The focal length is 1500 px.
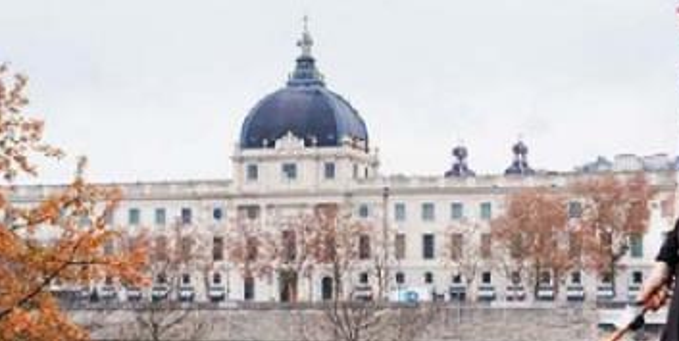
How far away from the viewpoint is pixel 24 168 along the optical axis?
31.3 m

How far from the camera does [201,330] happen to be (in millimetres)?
77453

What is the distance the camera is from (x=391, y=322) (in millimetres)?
75174

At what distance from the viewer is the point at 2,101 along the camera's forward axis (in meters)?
31.9

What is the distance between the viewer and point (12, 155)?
103ft

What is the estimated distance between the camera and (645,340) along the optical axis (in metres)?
63.9

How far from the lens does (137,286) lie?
31518mm

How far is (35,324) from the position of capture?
2875 cm
